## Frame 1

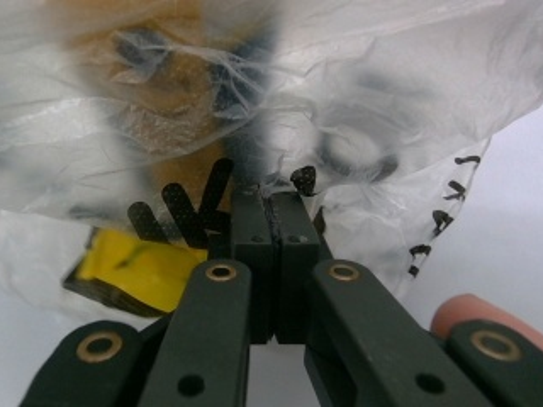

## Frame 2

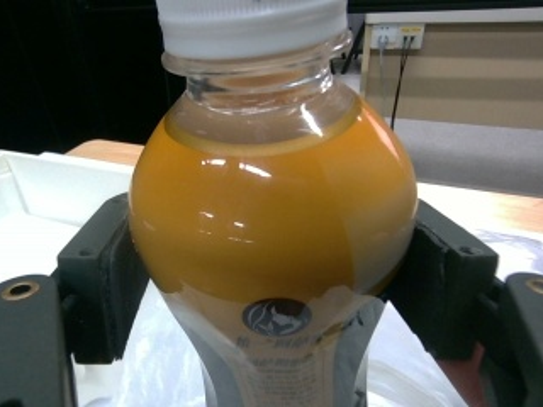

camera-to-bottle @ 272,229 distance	2.3 inches
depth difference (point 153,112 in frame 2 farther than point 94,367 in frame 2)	48.0 inches
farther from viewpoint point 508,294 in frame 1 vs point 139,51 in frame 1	point 508,294 in frame 1
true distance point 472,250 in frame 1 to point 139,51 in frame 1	6.3 inches
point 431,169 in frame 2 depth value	71.9 inches
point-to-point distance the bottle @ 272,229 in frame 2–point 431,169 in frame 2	76.0 inches
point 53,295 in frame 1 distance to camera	5.5 inches
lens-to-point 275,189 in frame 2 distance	2.3 inches
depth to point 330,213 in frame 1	4.8 inches
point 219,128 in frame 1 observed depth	3.7 inches
